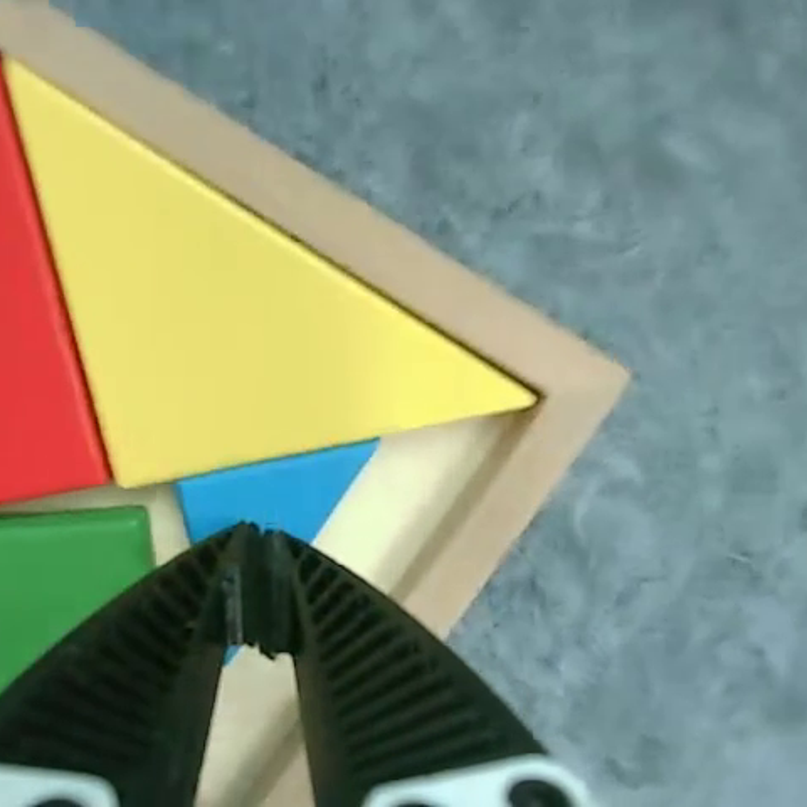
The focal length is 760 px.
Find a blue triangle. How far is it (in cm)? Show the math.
Location: (266, 488)
Edge pixels: (184, 522), (347, 489)
Size in the image = √((347 - 184)² + (522 - 489)²) = 166 px
True size ≈ 2.8 cm
Depth = focal length × true size / size in the image = 760 × 2.8 / 166 = 12.8 cm
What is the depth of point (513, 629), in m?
0.140
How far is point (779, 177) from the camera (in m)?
0.127
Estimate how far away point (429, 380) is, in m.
0.122
